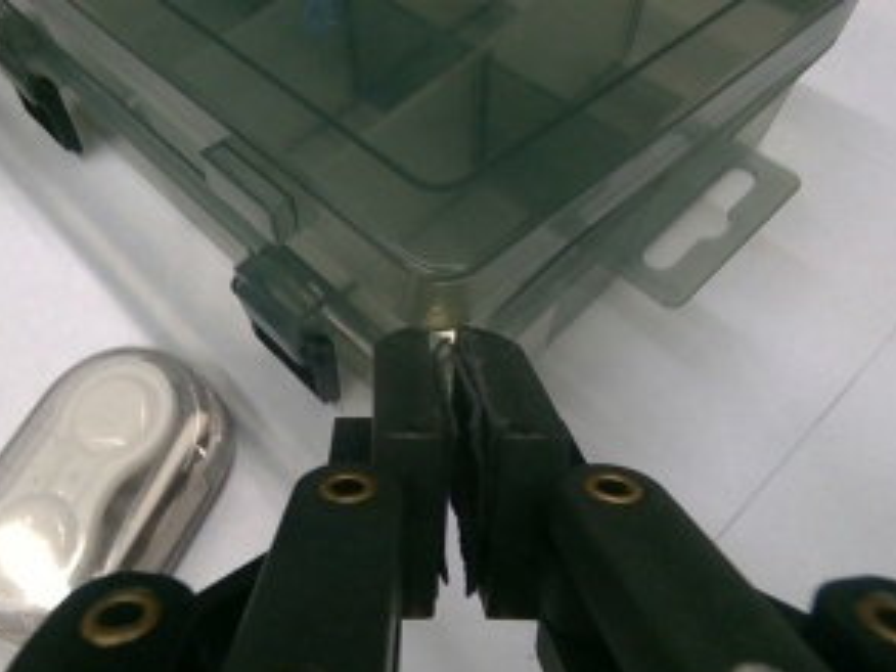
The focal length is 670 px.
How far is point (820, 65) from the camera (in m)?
0.189
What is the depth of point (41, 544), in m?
0.128
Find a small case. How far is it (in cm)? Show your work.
Position in the image: (93, 486)
Edge pixels: (9, 440), (176, 566)
Size in pixels = sqrt((176 - 9)**2 + (566 - 440)**2) = 209 px
True size ~ 4.3 cm
Distance from the camera = focal length * true size / size in pixels = 670 * 4.3 / 209 = 13.8 cm
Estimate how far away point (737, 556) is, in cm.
13.1
